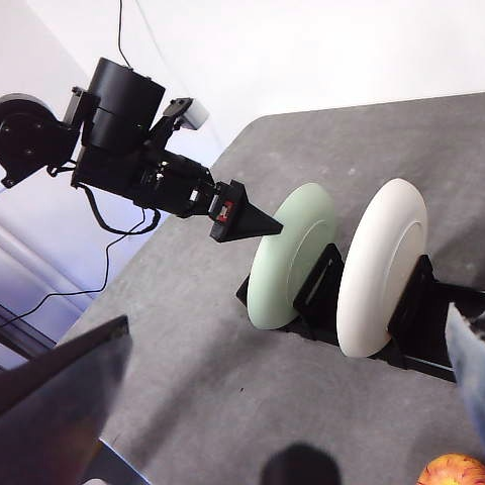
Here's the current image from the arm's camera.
Is the apple closer to the image's right edge than to its left edge? Format: JSON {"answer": "yes"}
To nudge the apple with the gripper, which way should the gripper head, left or right, from the camera's view? Format: JSON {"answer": "right"}
